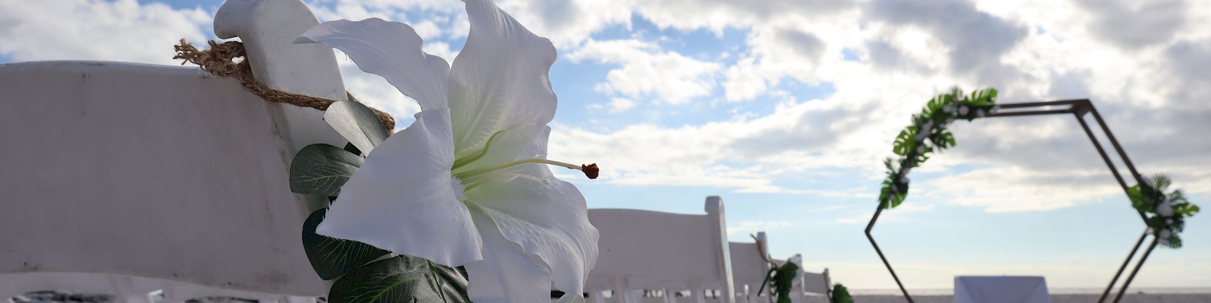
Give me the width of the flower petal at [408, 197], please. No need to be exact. 3 inches.
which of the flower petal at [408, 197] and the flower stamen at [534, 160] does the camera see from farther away The flower stamen.
